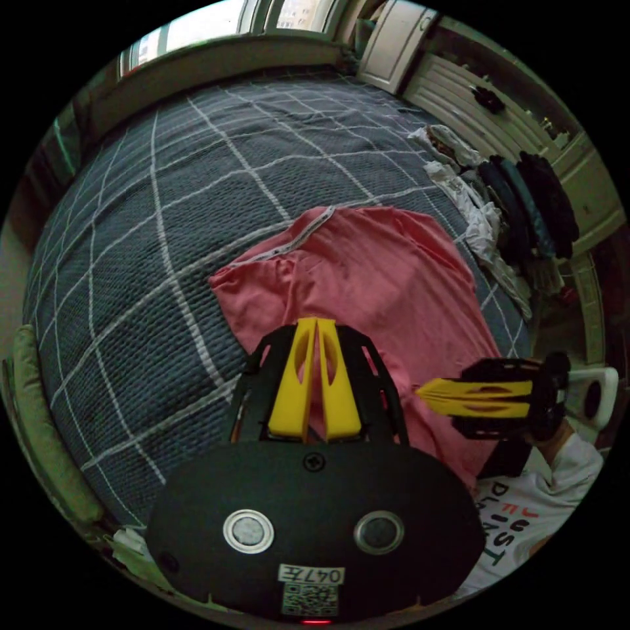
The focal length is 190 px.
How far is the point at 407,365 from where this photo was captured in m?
0.230

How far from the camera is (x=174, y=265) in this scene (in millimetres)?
195

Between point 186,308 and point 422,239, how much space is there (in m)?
0.365

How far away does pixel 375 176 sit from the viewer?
31.6 centimetres

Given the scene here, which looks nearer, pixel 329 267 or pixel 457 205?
pixel 329 267

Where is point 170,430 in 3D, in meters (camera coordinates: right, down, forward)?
(-0.178, 0.132, 0.156)

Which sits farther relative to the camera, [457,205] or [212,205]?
[457,205]

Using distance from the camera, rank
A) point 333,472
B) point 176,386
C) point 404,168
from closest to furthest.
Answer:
point 333,472
point 176,386
point 404,168

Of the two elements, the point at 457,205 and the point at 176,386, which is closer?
the point at 176,386

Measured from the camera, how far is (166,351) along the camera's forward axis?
6.90 inches

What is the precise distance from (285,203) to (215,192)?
0.124 metres

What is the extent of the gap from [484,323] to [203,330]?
0.450m

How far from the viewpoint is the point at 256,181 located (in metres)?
0.251

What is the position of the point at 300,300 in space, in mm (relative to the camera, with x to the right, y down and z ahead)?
(-21, -24, 212)

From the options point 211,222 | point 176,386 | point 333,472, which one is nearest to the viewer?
point 333,472

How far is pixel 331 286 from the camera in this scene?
0.230 meters

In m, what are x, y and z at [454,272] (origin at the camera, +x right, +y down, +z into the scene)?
(0.230, -0.083, 0.256)

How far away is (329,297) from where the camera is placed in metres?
0.223

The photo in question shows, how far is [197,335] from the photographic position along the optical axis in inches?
7.41

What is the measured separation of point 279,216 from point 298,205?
41 mm

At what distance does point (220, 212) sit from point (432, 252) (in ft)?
1.115

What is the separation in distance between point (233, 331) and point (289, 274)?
0.093 meters

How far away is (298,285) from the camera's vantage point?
21.3cm
